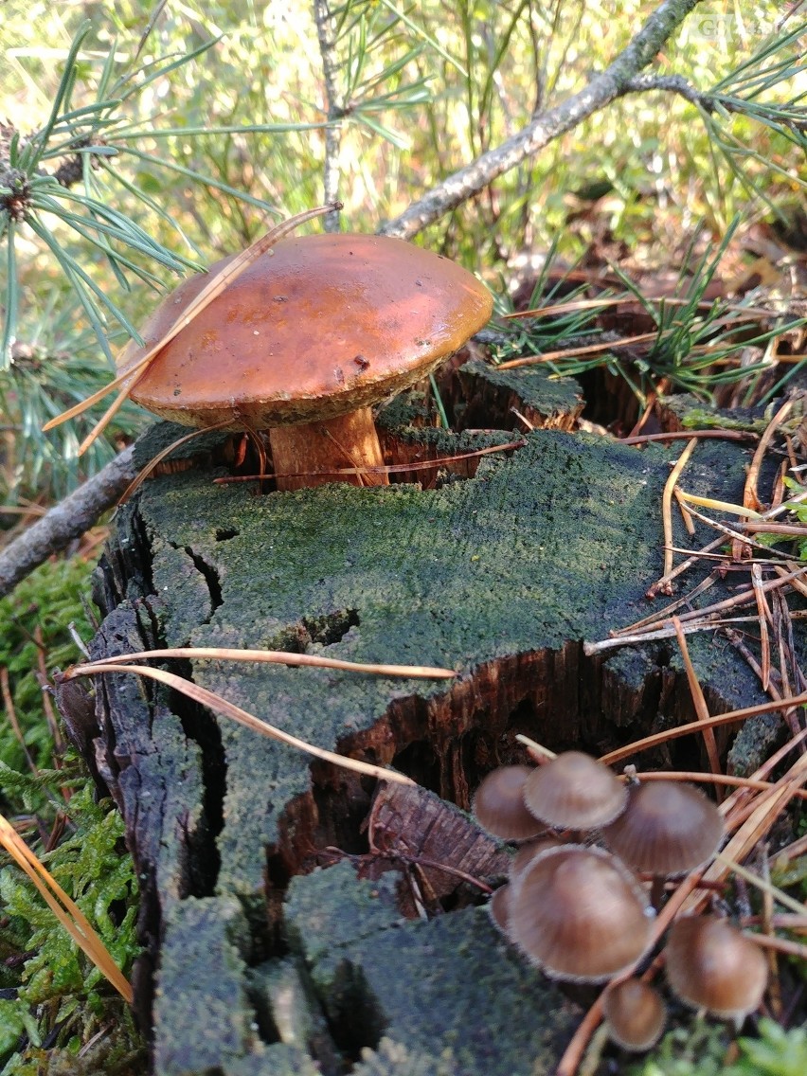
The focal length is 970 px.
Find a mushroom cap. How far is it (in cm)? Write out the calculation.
Pixel: (309, 333)
Endpoints: (121, 369), (487, 289)
Span in the image = sqrt((487 - 121)^2 + (369 - 289)^2) = 375 px
Real span ≈ 6.5 cm
Depth = focal length * real span / span in the image = 970 * 6.5 / 375 = 16.8 cm
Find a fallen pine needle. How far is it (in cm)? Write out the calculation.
Pixel: (262, 656)
Endpoints: (72, 666), (453, 672)
Span in the image = sqrt((453 - 72)^2 + (672 - 666)^2) = 381 px
Real span ≈ 5.9 cm
Depth = focal length * real span / span in the image = 970 * 5.9 / 381 = 15.0 cm
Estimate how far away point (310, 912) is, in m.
0.124
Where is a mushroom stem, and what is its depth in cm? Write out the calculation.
Pixel: (327, 452)
Endpoints: (272, 458), (380, 445)
Span in the image = sqrt((380 - 272)^2 + (458 - 445)^2) = 109 px
Real span ≈ 2.2 cm
Depth = focal length * real span / span in the image = 970 * 2.2 / 109 = 19.6 cm
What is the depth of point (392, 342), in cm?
16.6
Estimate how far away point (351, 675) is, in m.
0.150
